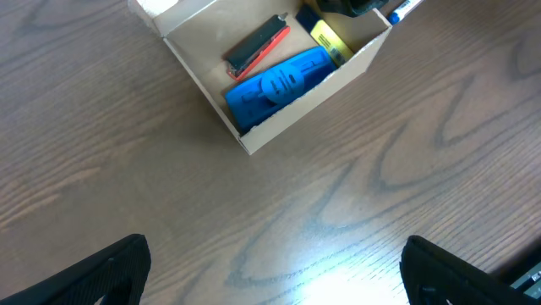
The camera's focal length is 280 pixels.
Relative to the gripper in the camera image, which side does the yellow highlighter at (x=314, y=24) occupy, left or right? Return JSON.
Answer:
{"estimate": "right"}
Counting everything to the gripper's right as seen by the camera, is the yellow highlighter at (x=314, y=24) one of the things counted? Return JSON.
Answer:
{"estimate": "yes"}
